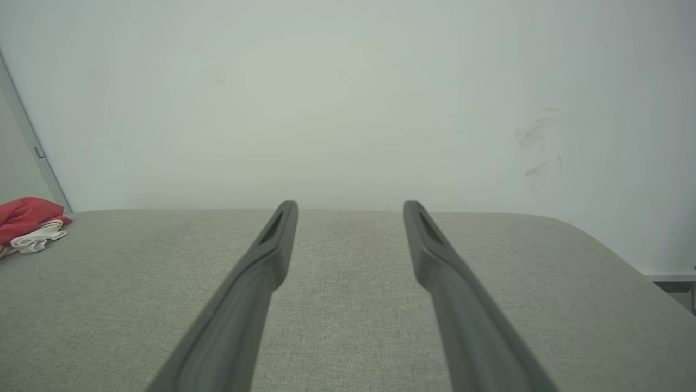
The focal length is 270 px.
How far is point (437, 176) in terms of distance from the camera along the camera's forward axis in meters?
0.655

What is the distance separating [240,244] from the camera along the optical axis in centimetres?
40.1

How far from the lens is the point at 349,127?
0.637 m

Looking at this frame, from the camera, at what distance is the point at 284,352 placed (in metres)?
0.237

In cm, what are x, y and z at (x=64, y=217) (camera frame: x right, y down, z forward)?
(-56.6, 5.0, 50.6)

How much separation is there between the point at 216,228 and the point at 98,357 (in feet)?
0.775

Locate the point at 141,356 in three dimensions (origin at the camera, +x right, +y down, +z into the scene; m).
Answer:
(-0.191, 0.153, 0.236)

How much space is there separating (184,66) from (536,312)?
2.678ft

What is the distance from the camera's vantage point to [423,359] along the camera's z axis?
0.744 ft

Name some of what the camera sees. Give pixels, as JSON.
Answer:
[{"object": "garment", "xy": [27, 220]}]

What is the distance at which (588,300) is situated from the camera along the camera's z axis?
0.277m

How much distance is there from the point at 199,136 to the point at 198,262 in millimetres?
450

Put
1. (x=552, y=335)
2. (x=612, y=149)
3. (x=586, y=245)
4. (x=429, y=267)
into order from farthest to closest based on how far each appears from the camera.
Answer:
(x=612, y=149) > (x=586, y=245) > (x=552, y=335) > (x=429, y=267)

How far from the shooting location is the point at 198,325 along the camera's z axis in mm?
60

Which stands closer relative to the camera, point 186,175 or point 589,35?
point 589,35

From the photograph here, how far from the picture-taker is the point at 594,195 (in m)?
0.624

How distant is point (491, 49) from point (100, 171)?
3.581ft

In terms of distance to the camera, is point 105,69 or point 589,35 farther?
point 105,69
